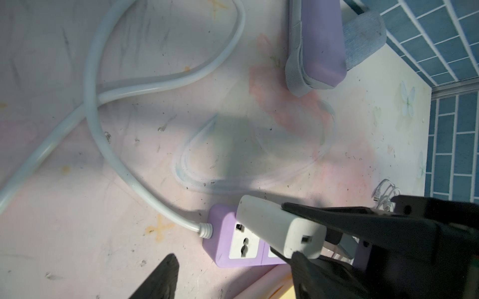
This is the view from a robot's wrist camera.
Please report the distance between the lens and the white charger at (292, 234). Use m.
~0.118 meters
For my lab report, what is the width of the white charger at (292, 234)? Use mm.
~27 millimeters
